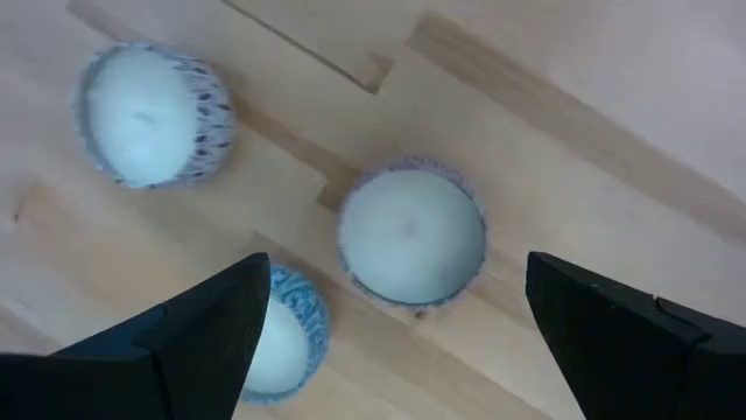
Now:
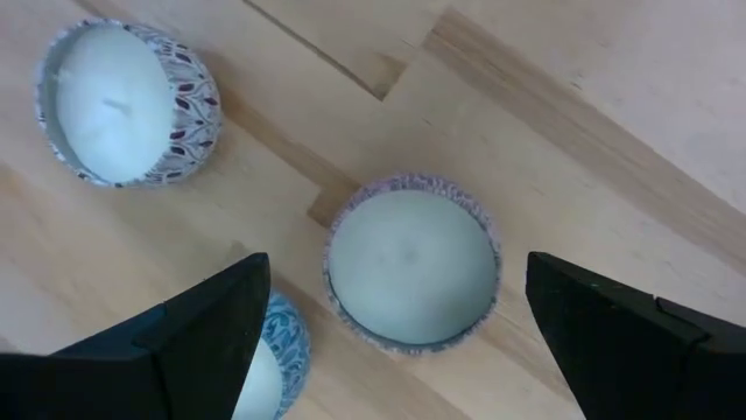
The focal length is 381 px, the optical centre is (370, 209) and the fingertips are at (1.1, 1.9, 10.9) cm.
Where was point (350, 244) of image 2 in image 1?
[358, 221]
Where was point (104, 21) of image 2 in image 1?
[129, 44]
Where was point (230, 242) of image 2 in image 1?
[249, 231]
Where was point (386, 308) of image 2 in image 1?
[393, 274]
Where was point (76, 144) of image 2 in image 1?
[109, 153]
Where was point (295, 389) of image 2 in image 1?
[319, 352]
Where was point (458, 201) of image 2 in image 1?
[447, 176]
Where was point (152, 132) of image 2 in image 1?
[177, 138]
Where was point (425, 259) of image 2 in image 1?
[424, 229]
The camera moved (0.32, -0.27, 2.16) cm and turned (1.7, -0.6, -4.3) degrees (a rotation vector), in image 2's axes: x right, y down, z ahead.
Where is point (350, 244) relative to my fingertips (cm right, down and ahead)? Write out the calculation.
Match in image 1: (358, 221)
Lens distortion: small
With the camera's turn undone = (358, 221) rotated by (-1.7, 0.6, 4.3) degrees = (361, 232)
Disparity in y = 232 - 244 = -12 px
Pixels from centre = 232 - 209 = 23 px
Depth = (focal length * move down - pixels from centre * move ahead) / disparity = (381 * (-0.27) - 23 * 2.16) / (-12) = (-102.87 - 49.68) / (-12) = -152.55 / (-12) = 12.7 cm
Right of the camera = (x - centre x) * depth / focal length = (350 - 370) * 12.7 / 381 = -0.7 cm
Down from the camera = (y - centre y) * depth / focal length = (244 - 209) * 12.7 / 381 = 1.2 cm
From the fingertips = (right, down, depth) - fingertips = (-0.7, 1.2, 12.7) - (1.1, 1.9, 10.9) = (-1.8, -0.7, 1.8) cm
Between the fingers? no
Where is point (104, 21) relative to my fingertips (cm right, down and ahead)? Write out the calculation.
Match in image 1: (129, 44)
Lens distortion: small
With the camera's turn undone = (129, 44) rotated by (-1.7, 0.6, 4.3) degrees = (150, 41)
Disparity in x = 150 - 104 = 46 px
Pixels from centre = 150 - 370 = -220 px
Depth = (focal length * move right - pixels from centre * move ahead) / disparity = (381 * 0.32 - (-220) * 2.16) / 46 = (121.92 - (-475.2)) / 46 = 597.12 / 46 = 13.0 cm
Right of the camera: about -9.2 cm
Down from the camera: about -6.5 cm
From the fingertips = (right, down, depth) - fingertips = (-9.2, -6.5, 13.0) - (1.1, 1.9, 10.9) = (-10.3, -8.4, 2.1) cm
Between the fingers? no
